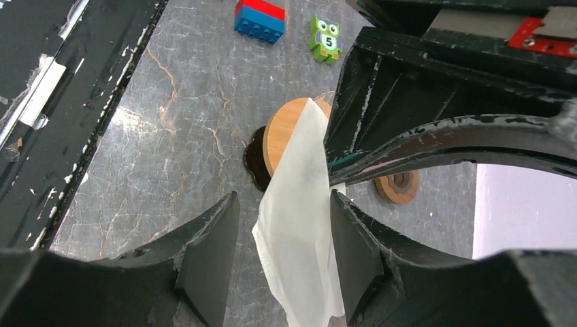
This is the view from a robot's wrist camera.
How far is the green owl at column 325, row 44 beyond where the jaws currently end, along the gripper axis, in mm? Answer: 363
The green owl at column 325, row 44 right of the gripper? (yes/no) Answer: Yes
